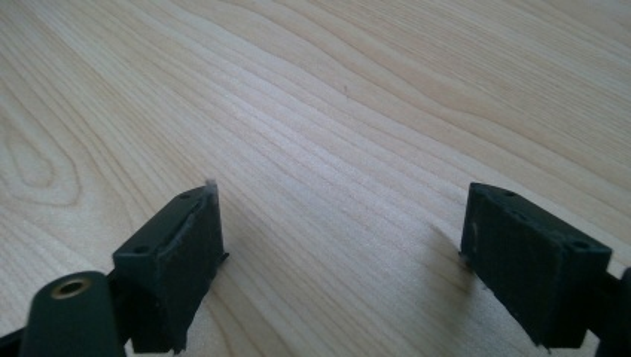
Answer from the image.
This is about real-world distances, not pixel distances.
- So how far is the point at (463, 173) from the point at (424, 265)? Round it.
- Looks like 2 inches.
- So how far is the point at (466, 296) from the point at (316, 97)? Round it.
- Looks like 5 inches.
- So how far is the point at (378, 330) from the point at (561, 85)? Round it.
- Looks like 6 inches.
- Does the point at (378, 330) lie beyond 10 inches of the camera? True or false?
- False.
- Could you estimate how far the point at (466, 296) is from the camera? Round it.
- 5 inches from the camera.
- Distance of the point at (316, 97) from the lens? Round it.
- I'd estimate 7 inches.
